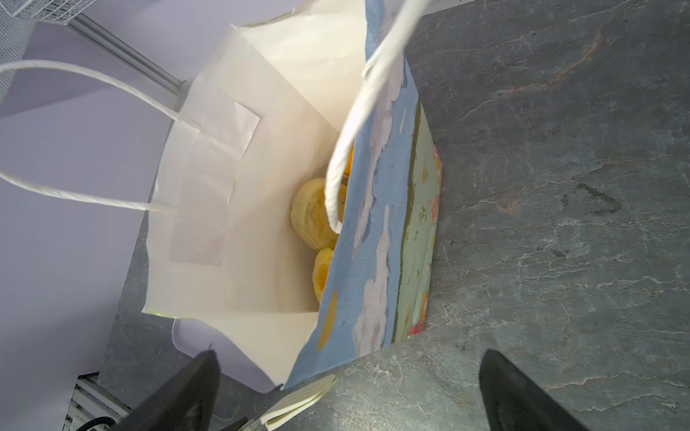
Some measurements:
[request] Need depth of the surface at column 418, row 164 from the camera.
[reply] 259 mm
[request] So how far away from us is the surface at column 211, row 125 in this picture?
[reply] 224 mm
[request] Depth comparison between the surface at column 133, row 267 and the surface at column 594, row 255: which is farther?
[reply] The surface at column 133, row 267
[request] what depth is the surface at column 539, row 373 at
[reply] 283 mm
[request] which of the surface at column 616, row 227 and the surface at column 359, row 326 does the camera see from farther away
[reply] The surface at column 616, row 227
[request] Kindly provide the distance between the surface at column 539, row 373 and the surface at column 211, row 125.
[reply] 382 mm
